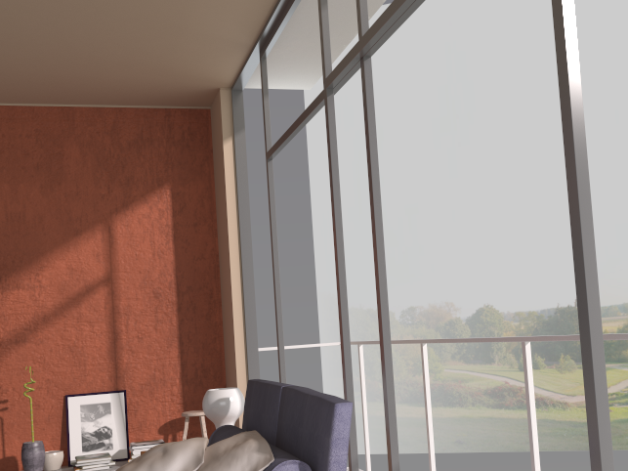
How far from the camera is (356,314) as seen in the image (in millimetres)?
24602

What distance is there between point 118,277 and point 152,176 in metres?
0.88

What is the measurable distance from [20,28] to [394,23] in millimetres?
3000

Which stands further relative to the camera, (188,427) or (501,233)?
(501,233)

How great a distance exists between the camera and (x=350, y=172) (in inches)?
985

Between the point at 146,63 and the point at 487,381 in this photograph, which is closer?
the point at 146,63

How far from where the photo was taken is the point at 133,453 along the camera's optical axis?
21.5 ft

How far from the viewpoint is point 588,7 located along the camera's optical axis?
22.4 metres

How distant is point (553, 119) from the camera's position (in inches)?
891

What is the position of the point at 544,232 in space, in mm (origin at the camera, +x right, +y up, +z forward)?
(6083, 97, 22489)

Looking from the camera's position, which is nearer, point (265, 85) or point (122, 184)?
point (265, 85)

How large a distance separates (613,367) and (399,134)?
8.65 meters

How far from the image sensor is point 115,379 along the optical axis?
710 centimetres

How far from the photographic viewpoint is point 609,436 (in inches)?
80.7

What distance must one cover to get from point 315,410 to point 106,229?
4.57 m

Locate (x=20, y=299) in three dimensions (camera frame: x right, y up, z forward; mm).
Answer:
(-2295, -507, 7003)

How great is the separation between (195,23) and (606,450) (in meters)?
4.26

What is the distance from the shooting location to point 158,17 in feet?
17.9

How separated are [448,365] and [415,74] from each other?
8182mm

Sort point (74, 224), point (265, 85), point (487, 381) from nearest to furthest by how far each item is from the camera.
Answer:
point (265, 85) < point (74, 224) < point (487, 381)

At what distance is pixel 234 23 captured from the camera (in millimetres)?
5623

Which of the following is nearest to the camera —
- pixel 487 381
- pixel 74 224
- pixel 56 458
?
pixel 56 458

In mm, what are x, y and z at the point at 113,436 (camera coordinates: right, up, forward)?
(-1581, -1594, 6967)
